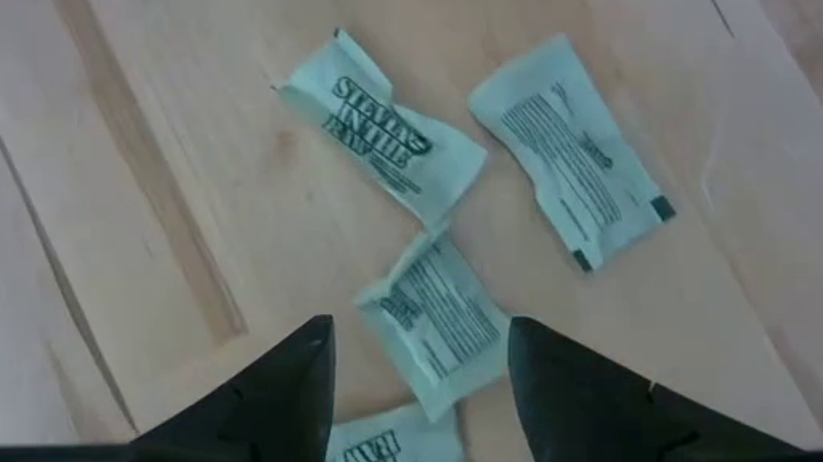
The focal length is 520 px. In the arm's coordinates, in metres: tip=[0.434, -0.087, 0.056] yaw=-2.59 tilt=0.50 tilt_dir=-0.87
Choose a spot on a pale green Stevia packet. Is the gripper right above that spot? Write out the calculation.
Pale green Stevia packet: at (433, 316)
Where the gripper would land: (424, 336)
Error right in the image ≈ 0.002 m
Error up in the image ≈ 0.006 m
Image right, in the arm's axes = (cos(yaw), sin(yaw)) = (cos(-2.59), sin(-2.59)) = (-0.852, -0.524)
Image up, in the arm's axes = (-sin(yaw), cos(yaw)) = (0.524, -0.852)
Move = error right · image right + error up · image up = 0.002 · (-0.852, -0.524) + 0.006 · (0.524, -0.852) = (0.001, -0.006) m
Goal = tip + move = (0.434, -0.087) + (0.001, -0.006) = (0.435, -0.093) m
Distance to move = √(0.001² + (-0.006)²) = 0.006 m
Lined up (within 0.02 m)? 0.006 < 0.02, so yes
